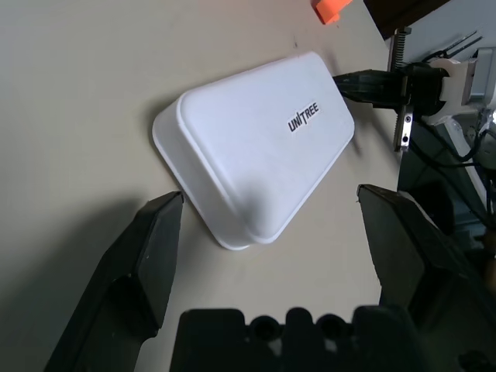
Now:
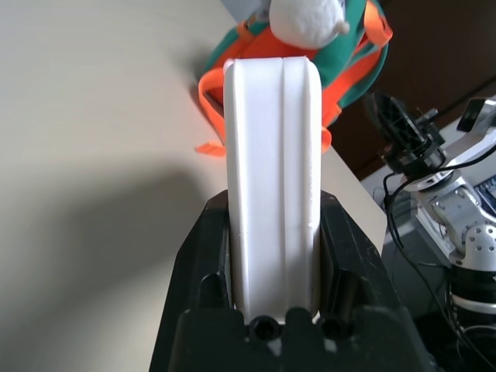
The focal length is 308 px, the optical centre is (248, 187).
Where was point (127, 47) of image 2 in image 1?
out of view
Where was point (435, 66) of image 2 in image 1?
out of view
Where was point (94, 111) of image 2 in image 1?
out of view
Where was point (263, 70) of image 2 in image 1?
moved
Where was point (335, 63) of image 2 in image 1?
out of view
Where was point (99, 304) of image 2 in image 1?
[50, 244]
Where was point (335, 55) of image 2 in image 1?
out of view
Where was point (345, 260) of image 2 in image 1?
on the gripper
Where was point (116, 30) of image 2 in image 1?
out of view
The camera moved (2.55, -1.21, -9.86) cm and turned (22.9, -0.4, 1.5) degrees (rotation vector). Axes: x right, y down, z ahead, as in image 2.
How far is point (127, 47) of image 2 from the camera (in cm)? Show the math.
Match in image 1: out of view, so can't triangulate
Estimated depth ≈ 37.6 cm
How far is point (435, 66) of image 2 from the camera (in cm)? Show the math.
Match in image 1: out of view, so can't triangulate
Estimated depth ≈ 174.3 cm
